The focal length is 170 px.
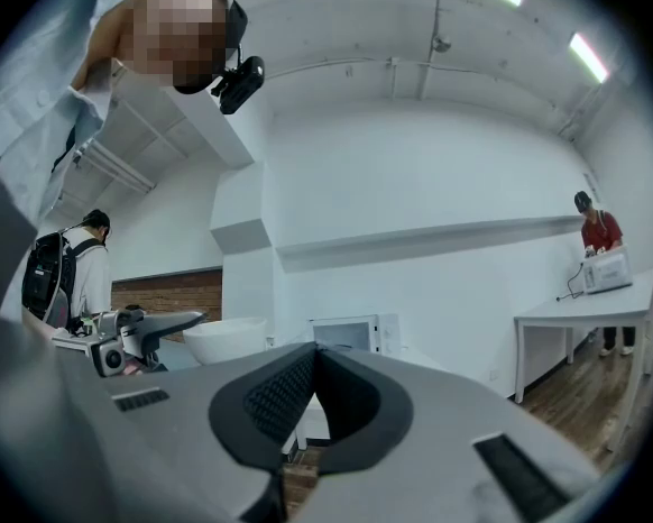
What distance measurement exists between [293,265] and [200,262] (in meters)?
0.802

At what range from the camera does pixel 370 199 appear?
1.081m

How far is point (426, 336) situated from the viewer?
0.982 m

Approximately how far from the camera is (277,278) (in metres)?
1.067

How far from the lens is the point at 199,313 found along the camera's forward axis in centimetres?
15.8

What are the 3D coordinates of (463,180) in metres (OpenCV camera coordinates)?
(1.061, -0.616, 1.033)

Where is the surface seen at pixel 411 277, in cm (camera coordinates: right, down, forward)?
(57.2, 11.0, 108.2)

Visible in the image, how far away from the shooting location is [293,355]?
88 mm

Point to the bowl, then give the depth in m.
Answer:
(224, 338), 0.132 m

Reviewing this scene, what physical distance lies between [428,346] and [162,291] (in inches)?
97.09

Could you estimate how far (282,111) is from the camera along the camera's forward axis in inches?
58.52

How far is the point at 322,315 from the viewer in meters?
1.099

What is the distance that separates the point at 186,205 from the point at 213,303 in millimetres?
1066

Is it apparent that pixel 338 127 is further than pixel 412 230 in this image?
Yes

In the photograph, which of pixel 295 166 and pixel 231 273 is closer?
pixel 231 273

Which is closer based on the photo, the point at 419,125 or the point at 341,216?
the point at 341,216

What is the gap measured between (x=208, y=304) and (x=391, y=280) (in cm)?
148.2

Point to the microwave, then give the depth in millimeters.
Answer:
[348, 336], 798 millimeters

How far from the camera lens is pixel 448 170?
1070mm
